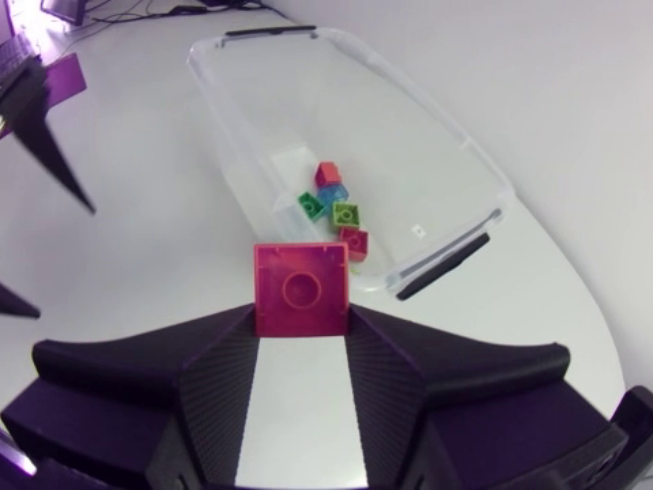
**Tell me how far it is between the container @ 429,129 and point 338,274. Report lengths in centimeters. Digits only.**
22.3

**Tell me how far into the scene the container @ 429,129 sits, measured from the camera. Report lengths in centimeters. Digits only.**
26.8

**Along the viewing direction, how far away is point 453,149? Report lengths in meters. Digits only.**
0.254

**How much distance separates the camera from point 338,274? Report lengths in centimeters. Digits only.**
10.4

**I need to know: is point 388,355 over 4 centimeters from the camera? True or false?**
true

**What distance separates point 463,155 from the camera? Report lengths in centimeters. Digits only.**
24.8

